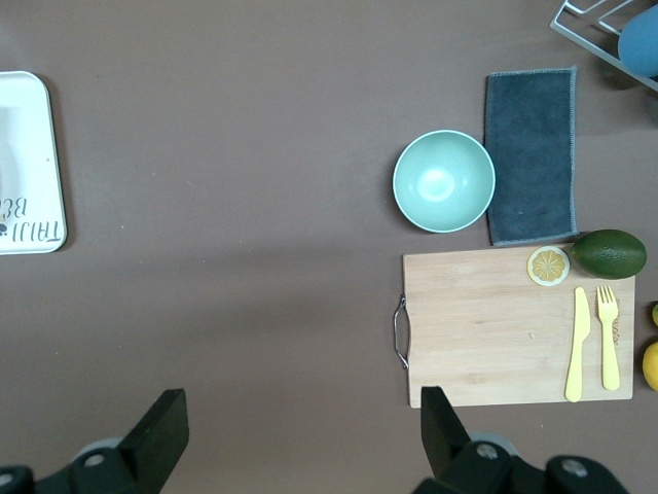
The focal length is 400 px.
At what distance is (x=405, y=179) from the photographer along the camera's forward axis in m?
0.55

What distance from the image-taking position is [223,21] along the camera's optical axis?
558mm

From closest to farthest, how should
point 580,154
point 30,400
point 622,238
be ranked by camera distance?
point 622,238 < point 580,154 < point 30,400

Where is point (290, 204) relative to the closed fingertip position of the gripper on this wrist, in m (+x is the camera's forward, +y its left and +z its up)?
(0.422, 0.049, 0.125)

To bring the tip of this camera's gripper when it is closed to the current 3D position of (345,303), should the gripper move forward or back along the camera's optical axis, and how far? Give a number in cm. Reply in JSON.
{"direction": "forward", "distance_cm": 43.5}

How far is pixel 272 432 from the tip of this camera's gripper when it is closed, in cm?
52.8

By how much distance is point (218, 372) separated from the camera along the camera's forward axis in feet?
2.04

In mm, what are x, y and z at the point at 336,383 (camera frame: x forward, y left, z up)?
(614, -8, -208)

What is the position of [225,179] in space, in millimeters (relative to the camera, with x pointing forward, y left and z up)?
(586, 156, 102)

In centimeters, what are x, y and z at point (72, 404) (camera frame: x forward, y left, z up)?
(64.2, 42.2, -25.5)

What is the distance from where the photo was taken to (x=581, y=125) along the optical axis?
21.75 inches

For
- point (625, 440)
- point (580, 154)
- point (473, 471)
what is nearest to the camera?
point (473, 471)

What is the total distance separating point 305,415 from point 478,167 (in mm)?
450

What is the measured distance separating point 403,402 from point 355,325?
14.3 centimetres

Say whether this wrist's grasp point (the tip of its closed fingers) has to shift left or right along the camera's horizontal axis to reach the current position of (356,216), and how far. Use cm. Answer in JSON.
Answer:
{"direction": "right", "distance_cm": 4.7}

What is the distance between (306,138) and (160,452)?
50.0 centimetres

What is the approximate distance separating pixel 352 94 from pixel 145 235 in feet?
1.22

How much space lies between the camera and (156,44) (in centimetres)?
56.7

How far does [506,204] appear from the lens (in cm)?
56.6

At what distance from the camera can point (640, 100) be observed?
54.5cm

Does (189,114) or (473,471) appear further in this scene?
(189,114)

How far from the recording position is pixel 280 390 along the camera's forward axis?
2.037ft

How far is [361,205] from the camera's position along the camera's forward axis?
0.58 meters

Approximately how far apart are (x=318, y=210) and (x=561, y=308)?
1.250 feet

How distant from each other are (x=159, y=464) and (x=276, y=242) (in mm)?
475

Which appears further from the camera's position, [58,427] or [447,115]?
[58,427]

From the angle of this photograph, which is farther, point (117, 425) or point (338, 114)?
point (117, 425)
